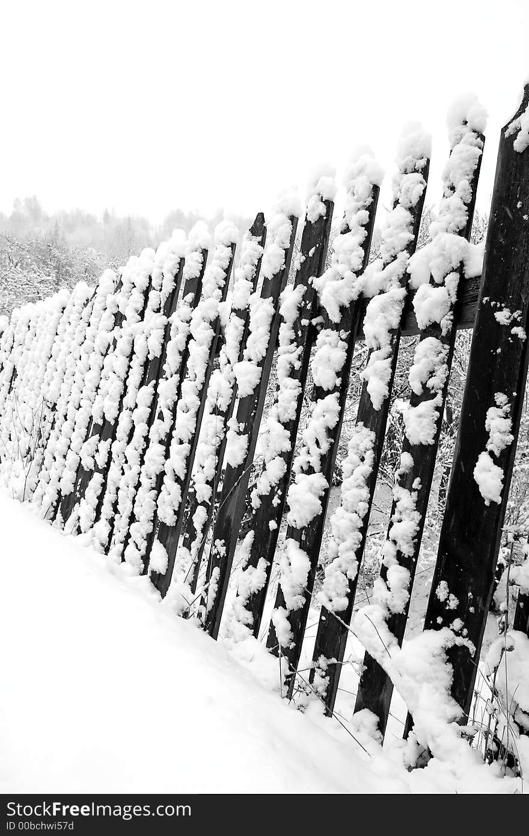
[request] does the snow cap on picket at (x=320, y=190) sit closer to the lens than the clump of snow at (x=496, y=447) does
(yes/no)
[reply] no
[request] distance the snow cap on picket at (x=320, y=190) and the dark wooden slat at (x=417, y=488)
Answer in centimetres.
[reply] 71.9 centimetres
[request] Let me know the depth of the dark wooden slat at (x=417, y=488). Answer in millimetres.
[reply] 1010 millimetres
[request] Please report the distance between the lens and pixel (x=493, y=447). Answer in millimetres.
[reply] 923 millimetres
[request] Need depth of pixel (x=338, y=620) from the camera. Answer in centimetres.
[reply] 106.8 centimetres
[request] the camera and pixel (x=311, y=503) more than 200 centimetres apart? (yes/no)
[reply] no
